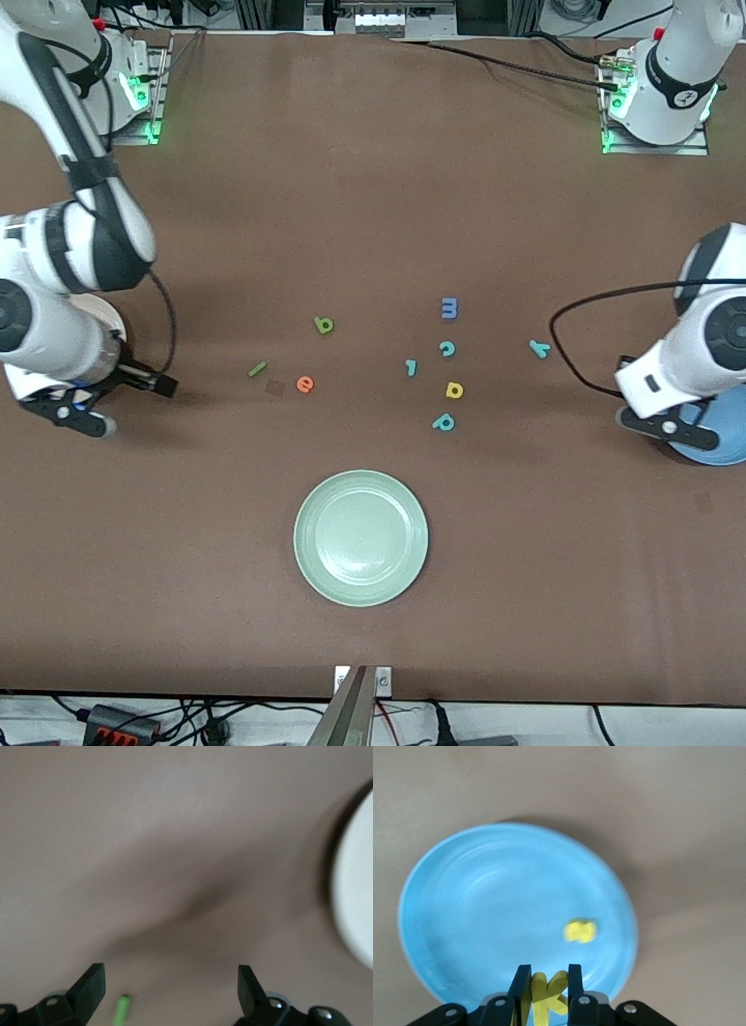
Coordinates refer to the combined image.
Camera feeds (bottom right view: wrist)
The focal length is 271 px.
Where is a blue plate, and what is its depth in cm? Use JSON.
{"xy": [481, 909], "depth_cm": 23.7}
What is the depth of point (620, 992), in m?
0.263
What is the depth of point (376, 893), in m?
0.245
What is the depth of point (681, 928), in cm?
23.6
